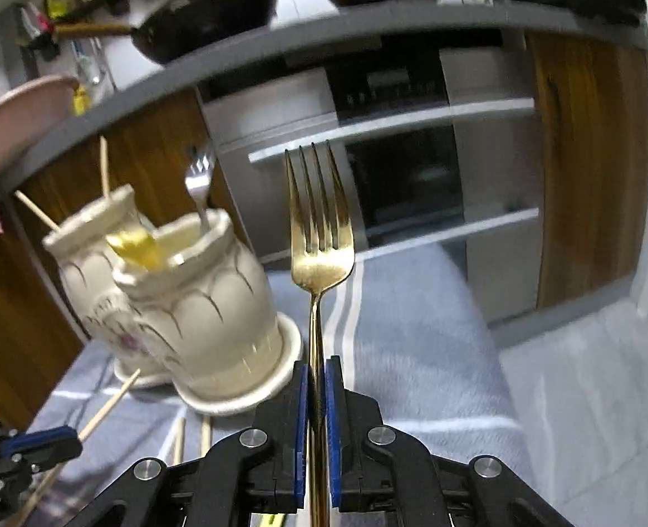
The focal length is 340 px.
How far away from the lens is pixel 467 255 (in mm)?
646

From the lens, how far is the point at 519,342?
79.7 cm

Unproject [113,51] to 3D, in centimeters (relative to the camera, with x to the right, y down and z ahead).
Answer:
(-69.1, -72.2, 82.0)

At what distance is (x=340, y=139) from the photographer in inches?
19.29

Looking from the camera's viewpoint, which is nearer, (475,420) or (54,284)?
(475,420)

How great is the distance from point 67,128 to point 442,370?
0.634 meters

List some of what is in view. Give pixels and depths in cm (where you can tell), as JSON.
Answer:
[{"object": "gold fork", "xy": [318, 230], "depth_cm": 15.7}, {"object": "oven", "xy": [401, 158], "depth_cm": 54.8}, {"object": "floor", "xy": [624, 392]}, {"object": "holder", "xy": [195, 308], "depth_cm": 17.0}]

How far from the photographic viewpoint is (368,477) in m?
0.067

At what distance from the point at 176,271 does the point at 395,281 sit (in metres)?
0.200

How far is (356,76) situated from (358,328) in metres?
0.412

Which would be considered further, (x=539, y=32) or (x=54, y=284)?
(x=54, y=284)

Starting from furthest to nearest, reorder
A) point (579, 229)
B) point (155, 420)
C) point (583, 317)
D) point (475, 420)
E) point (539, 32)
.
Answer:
point (583, 317) > point (579, 229) > point (539, 32) > point (155, 420) > point (475, 420)

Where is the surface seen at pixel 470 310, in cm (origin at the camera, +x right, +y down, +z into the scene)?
(11.5, 3.5, 25.0)

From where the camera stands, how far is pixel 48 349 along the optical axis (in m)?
0.534

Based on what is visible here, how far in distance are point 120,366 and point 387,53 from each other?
55.5 cm

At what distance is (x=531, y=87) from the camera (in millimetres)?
493

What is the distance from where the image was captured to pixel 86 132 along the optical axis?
1.441 ft

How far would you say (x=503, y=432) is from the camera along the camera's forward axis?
0.152 meters
